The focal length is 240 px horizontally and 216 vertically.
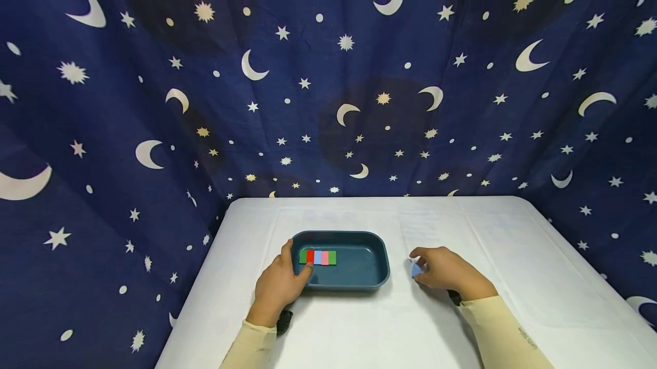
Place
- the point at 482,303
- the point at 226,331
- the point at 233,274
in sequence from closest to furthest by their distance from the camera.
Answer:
the point at 482,303, the point at 226,331, the point at 233,274

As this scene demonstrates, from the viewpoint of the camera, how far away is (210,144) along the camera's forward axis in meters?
0.706

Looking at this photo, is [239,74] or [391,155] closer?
[239,74]

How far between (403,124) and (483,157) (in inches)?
11.17

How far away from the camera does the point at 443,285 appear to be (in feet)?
1.574

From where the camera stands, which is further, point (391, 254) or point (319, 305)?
point (391, 254)

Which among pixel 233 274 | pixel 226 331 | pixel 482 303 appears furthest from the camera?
pixel 233 274

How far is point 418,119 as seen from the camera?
616mm

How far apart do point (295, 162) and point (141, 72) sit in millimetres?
420

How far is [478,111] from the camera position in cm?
60.7

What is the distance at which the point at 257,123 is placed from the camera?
0.633 metres

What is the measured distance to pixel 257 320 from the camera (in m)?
0.444

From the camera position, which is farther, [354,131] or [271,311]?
[354,131]

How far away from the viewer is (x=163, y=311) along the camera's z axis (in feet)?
1.694

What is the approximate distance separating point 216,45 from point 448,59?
48.5 centimetres

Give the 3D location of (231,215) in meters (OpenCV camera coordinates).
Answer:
(-0.289, 0.116, 0.802)

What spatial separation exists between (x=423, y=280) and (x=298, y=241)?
1.051 ft

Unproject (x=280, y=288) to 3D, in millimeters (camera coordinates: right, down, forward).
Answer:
(-78, 238, 490)

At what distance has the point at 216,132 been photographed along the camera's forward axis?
664 millimetres

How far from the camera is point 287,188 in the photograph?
823mm

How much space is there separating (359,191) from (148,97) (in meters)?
0.635

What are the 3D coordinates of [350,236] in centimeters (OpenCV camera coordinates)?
(8.6, 15.7, 64.5)

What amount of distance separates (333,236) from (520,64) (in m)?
0.615
